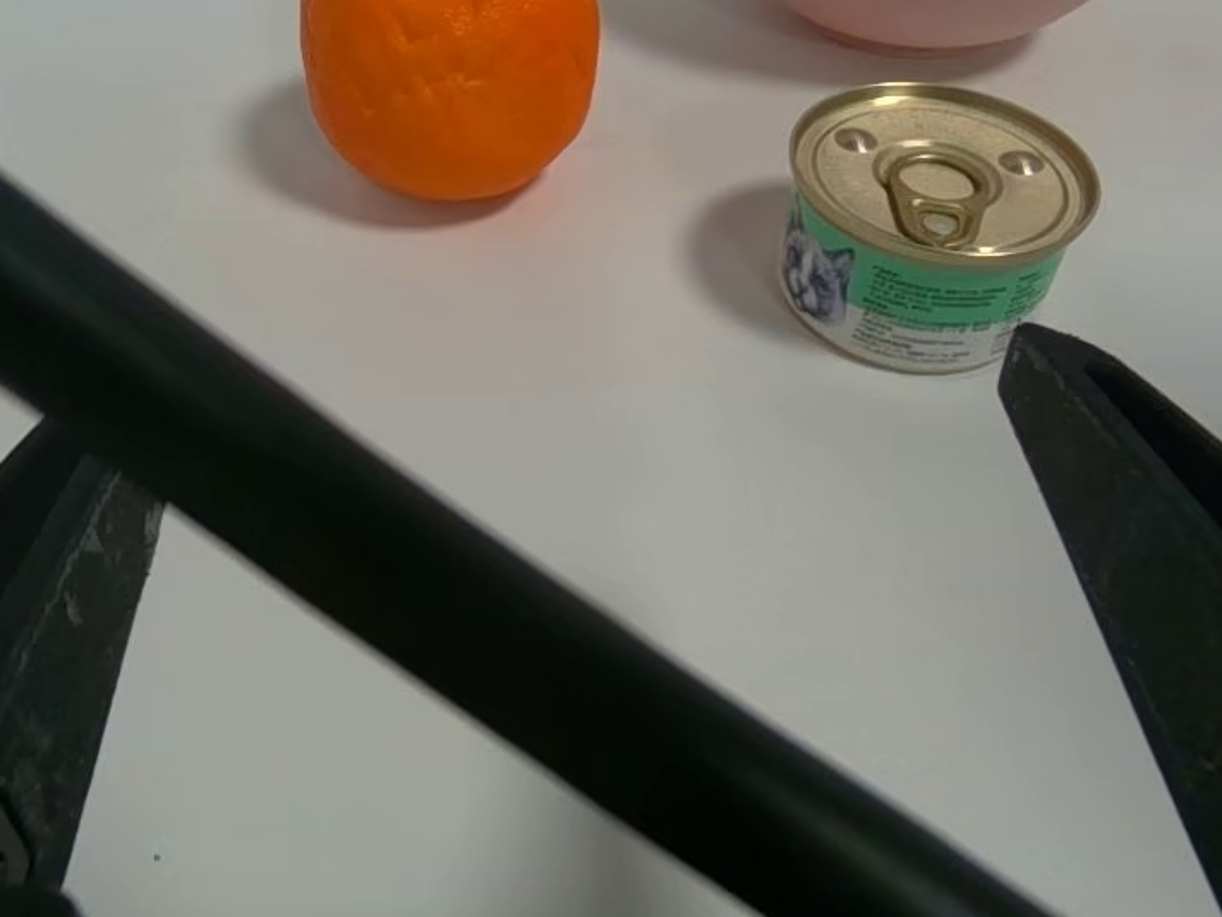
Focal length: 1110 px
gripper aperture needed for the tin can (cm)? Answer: ~5.7 cm.
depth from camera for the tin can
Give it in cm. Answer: ~23.7 cm.
